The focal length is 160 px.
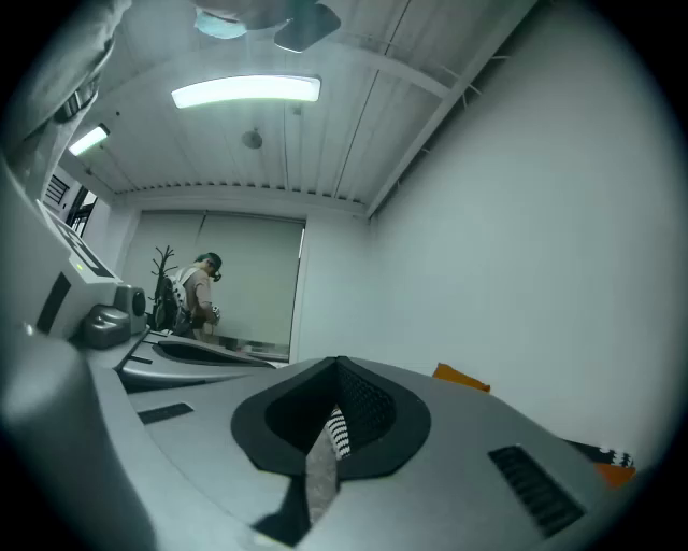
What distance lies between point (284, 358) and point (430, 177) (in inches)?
99.55

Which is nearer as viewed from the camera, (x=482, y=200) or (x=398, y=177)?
(x=482, y=200)

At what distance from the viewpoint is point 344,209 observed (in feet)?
7.353

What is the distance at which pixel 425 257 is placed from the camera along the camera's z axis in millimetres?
1262

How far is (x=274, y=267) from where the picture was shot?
2064 mm

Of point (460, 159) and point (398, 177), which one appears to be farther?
point (398, 177)

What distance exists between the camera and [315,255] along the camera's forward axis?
81.27 inches

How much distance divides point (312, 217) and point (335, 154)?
0.901 metres

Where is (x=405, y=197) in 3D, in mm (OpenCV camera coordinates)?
(685, -871, 1627)

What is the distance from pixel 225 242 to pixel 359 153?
6.912ft

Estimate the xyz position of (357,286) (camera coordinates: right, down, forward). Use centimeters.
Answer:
(17.6, 13.4, 206.9)

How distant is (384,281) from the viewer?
6.089ft

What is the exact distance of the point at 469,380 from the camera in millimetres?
647

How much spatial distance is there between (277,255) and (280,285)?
0.419m

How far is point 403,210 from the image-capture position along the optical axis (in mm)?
1646

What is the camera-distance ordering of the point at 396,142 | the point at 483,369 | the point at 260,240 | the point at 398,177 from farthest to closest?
the point at 260,240 → the point at 398,177 → the point at 396,142 → the point at 483,369

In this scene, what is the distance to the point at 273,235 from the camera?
2.166 meters
